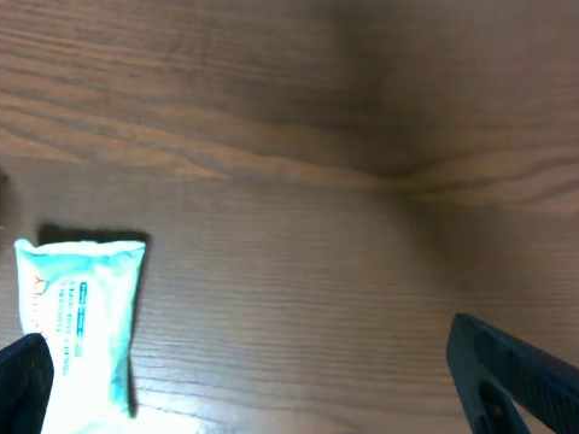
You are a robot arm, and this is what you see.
Please say distance from gripper finger tip until the pale green pouch. Answer in cm.
Answer:
19.3 cm
